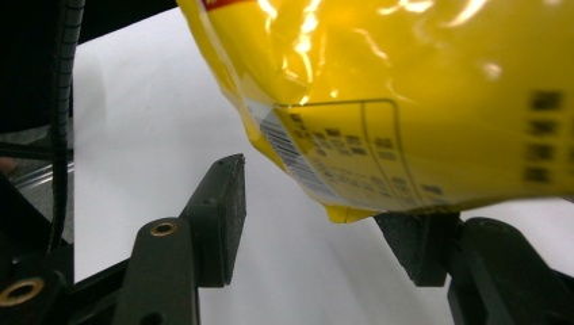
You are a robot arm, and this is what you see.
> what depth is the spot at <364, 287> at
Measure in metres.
Roughly 0.142 metres from the viewpoint.
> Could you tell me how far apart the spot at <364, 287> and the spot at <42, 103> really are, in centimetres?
About 127.1 centimetres, straight-line.
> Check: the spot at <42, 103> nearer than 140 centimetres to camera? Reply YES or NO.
YES
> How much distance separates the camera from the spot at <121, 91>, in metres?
I'd estimate 0.260 metres.
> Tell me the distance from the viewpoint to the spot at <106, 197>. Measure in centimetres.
About 19.8 centimetres from the camera.
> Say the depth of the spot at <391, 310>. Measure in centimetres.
That's 13.5 centimetres.
